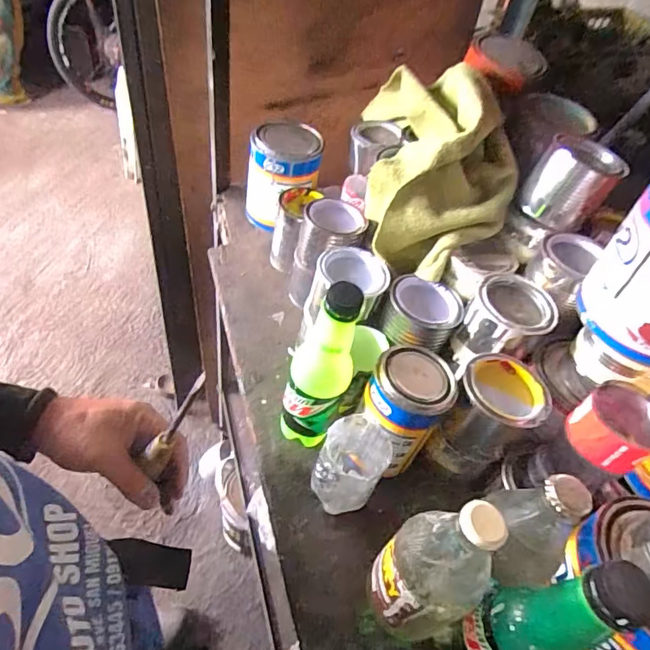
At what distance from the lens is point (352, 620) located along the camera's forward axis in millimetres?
416

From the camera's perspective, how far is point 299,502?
1.525 feet

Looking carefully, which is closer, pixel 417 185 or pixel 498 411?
pixel 498 411

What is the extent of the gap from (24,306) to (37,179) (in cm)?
92.5

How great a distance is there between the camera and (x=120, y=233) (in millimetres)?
2022

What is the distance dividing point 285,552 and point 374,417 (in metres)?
0.144

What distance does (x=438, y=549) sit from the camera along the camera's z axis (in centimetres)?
33.3

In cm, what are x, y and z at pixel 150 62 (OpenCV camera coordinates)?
(-29.1, -43.8, 75.8)

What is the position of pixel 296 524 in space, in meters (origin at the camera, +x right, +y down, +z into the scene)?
(-0.027, 0.181, 0.452)

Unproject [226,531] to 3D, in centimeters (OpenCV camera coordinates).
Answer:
(-24.6, 50.9, 122.0)

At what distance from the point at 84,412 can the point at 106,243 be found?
180.9 centimetres

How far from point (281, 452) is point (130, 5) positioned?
2.344 ft

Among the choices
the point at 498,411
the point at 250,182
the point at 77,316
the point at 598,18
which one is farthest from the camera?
the point at 598,18

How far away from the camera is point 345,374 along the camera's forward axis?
1.432 feet

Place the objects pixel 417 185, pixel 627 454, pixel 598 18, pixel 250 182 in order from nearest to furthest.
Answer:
1. pixel 627 454
2. pixel 417 185
3. pixel 250 182
4. pixel 598 18

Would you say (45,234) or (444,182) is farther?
(45,234)

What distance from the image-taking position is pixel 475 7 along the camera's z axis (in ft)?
2.333

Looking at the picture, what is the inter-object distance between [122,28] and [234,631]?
50.97 inches

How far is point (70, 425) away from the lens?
38.4 cm

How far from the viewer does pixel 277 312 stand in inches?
24.54

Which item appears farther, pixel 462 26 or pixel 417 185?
pixel 462 26

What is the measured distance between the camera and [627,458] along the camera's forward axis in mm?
364

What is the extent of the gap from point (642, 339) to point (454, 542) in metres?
0.213
